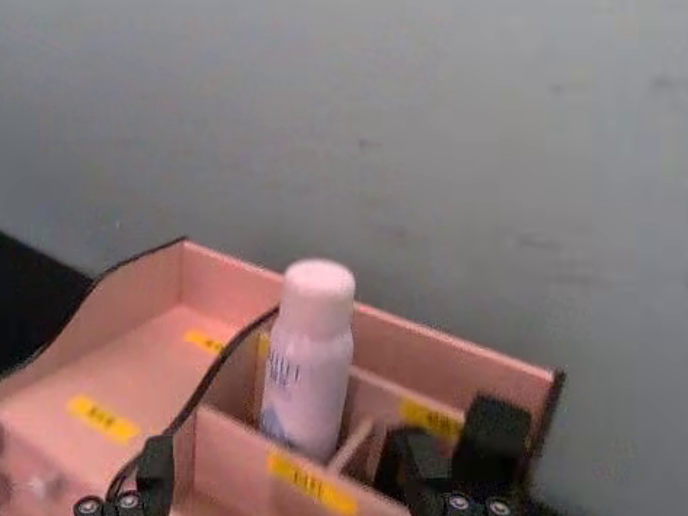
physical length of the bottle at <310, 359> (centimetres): 10.0
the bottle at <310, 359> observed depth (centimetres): 27.8
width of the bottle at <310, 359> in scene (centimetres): 4.0
